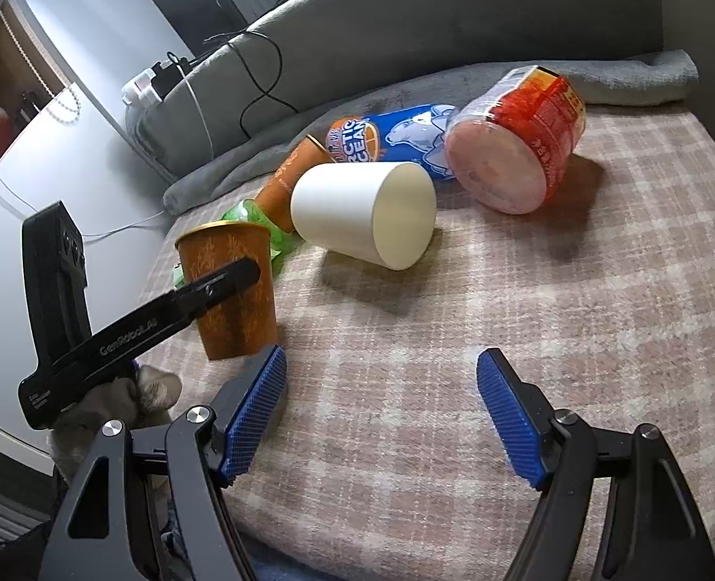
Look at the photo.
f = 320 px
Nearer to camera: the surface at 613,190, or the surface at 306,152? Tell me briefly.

The surface at 613,190, I think.

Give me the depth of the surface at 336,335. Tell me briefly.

Somewhere near 23.2 cm.

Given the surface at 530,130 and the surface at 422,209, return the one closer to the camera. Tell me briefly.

The surface at 530,130, by the look of it.

